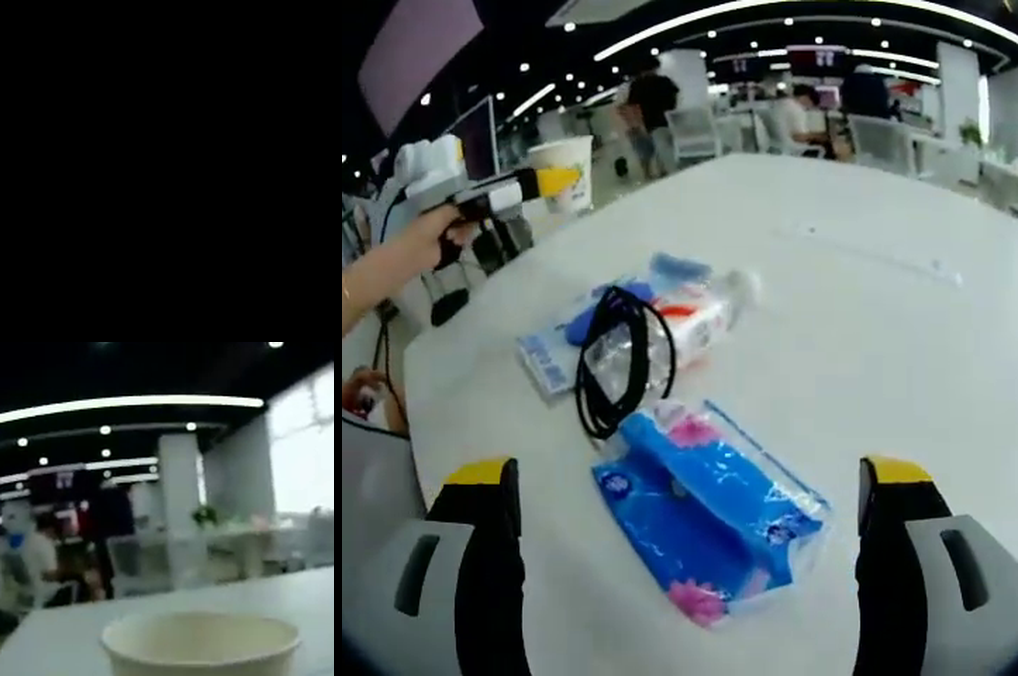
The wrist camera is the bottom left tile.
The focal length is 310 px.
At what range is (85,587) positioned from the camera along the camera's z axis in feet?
7.441

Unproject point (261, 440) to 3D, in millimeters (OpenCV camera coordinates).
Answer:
(1502, -1154, 4855)

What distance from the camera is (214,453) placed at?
6.615 m

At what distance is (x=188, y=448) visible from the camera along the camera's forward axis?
5.915 metres

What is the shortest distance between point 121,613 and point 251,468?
4787 millimetres

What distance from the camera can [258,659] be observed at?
6.9 centimetres

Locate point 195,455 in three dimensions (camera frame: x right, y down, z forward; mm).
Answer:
(528, -1033, 5899)

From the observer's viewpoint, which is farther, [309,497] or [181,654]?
[309,497]

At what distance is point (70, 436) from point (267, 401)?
3.427 metres

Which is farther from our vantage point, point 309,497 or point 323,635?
point 309,497

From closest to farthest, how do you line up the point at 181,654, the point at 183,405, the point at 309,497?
the point at 181,654 → the point at 309,497 → the point at 183,405

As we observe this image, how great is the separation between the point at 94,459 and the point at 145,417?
56.30 inches

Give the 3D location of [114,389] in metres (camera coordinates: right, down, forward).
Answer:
(-0.721, -1.643, 3.996)

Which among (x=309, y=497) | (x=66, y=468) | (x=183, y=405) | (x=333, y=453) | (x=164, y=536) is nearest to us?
(x=164, y=536)

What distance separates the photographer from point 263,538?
3.068 m

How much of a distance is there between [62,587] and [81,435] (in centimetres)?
382.7

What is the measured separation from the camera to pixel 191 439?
595.3 centimetres

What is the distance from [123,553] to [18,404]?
9.899 ft

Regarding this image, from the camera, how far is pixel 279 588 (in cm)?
82.3

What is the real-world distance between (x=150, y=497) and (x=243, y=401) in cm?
255.2

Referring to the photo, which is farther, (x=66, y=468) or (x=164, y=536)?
(x=66, y=468)

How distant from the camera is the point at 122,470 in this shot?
6.098 m

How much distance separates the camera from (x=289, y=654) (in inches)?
2.99
